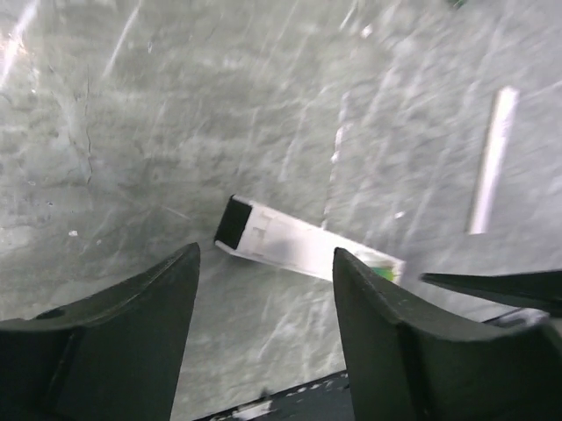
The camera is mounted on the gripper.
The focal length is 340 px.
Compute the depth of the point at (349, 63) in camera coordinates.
22 cm
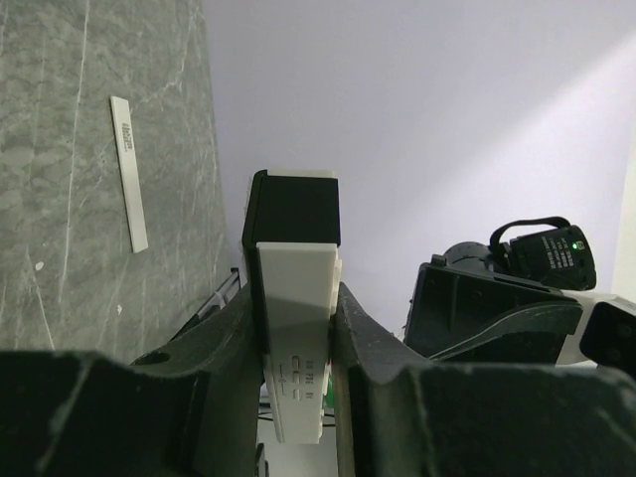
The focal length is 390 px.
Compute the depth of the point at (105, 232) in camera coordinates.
34 cm
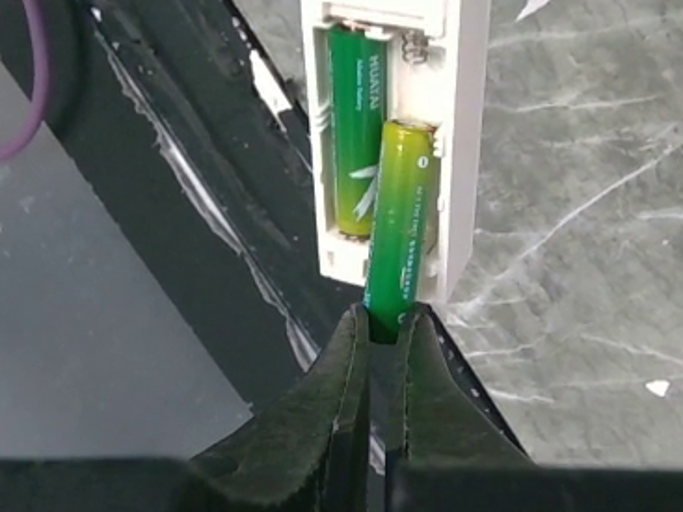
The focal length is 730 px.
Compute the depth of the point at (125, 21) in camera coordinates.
35 cm
